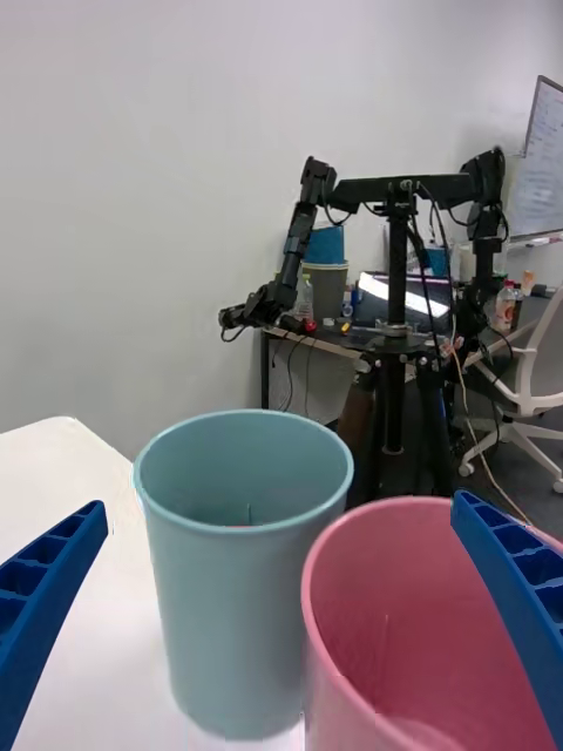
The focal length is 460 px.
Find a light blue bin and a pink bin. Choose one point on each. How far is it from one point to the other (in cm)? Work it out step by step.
Light blue bin: pixel (241, 587), depth ~ 30.1 cm
Pink bin: pixel (400, 657), depth ~ 33.9 cm
Gap across the image ~ 13.5 cm
Depth gap = 33.9 - 30.1 = 3.8 cm
Total distance = sqrt(gap across the image**2 + depth gap**2) = sqrt(13.5**2 + 3.8**2) = 14.0 cm
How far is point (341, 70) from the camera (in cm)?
185.1
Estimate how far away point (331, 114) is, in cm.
188.1
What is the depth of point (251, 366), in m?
1.96
